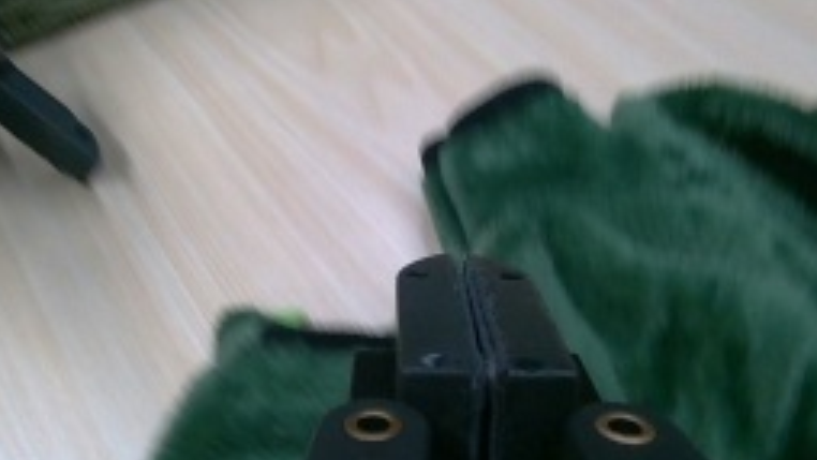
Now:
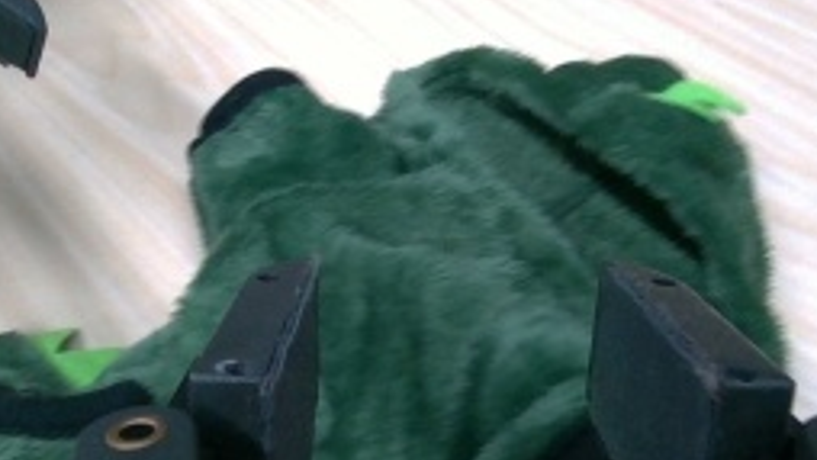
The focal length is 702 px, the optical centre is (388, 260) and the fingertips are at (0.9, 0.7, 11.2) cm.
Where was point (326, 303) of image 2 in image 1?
[616, 309]
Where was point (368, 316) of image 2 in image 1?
[669, 327]
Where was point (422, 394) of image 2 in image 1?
[745, 407]
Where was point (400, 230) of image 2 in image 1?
[682, 244]
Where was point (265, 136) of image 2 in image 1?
[534, 143]
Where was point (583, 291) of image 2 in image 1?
out of view
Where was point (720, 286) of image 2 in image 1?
out of view
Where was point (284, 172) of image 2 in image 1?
[557, 178]
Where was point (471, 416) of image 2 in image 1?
[802, 434]
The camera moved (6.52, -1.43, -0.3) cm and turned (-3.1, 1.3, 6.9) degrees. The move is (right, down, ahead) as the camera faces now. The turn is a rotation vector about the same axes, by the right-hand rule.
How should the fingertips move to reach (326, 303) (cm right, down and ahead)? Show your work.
In image 1: (616, 309)
Lens distortion: small
Without the rotation = (616, 309) rotated by (3.1, -1.3, -6.9) degrees = (600, 244)
Shift in x = 600 - 326 = 274 px
Pixels from centre = 600 - 388 = 212 px
Depth = (focal length * move right - pixels from centre * move ahead) / shift = (702 * 6.52 - 212 * (-0.3)) / 274 = (4577.04 - (-63.6)) / 274 = 4640.64 / 274 = 16.9 cm
Right of the camera = (x - centre x) * depth / focal length = (326 - 388) * 16.9 / 702 = -1.5 cm
Down from the camera = (y - centre y) * depth / focal length = (303 - 260) * 16.9 / 702 = 1.0 cm
Offset = (right, down, depth) - fingertips = (-1.5, 1.0, 16.9) - (0.9, 0.7, 11.2) = (-2.4, 0.3, 5.7) cm
If I closed now, would that point be between the fingertips? no
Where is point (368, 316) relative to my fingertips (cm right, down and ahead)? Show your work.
In image 1: (669, 327)
Lens distortion: small
Without the rotation = (669, 327) rotated by (3.1, -1.3, -6.9) degrees = (654, 256)
Shift in x = 654 - 368 = 286 px
Pixels from centre = 654 - 388 = 266 px
Depth = (focal length * move right - pixels from centre * move ahead) / shift = (702 * 6.52 - 266 * (-0.3)) / 286 = (4577.04 - (-79.8)) / 286 = 4656.84 / 286 = 16.3 cm
Right of the camera = (x - centre x) * depth / focal length = (368 - 388) * 16.3 / 702 = -0.5 cm
Down from the camera = (y - centre y) * depth / focal length = (316 - 260) * 16.3 / 702 = 1.3 cm
Offset = (right, down, depth) - fingertips = (-0.5, 1.3, 16.3) - (0.9, 0.7, 11.2) = (-1.4, 0.6, 5.1) cm
If I closed now, would that point be between the fingertips? no
